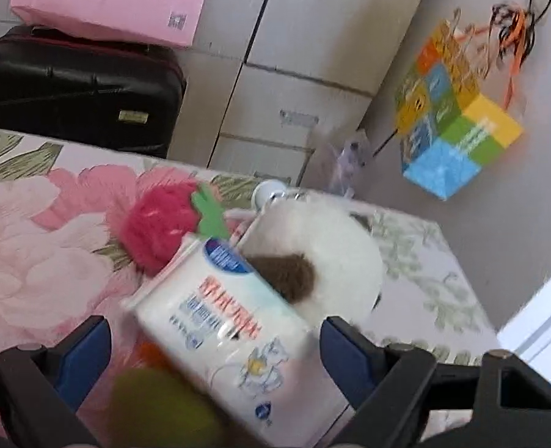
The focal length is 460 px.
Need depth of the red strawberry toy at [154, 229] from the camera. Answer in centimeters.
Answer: 21.3 centimeters.
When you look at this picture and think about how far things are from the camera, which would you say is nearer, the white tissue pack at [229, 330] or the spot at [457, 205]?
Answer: The white tissue pack at [229, 330].
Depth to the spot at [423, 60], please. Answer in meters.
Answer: 0.777 meters.
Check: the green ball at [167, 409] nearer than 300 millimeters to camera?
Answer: Yes.
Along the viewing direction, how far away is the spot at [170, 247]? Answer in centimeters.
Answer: 21.1 centimeters.
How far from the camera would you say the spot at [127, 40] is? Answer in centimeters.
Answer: 67.3 centimeters.
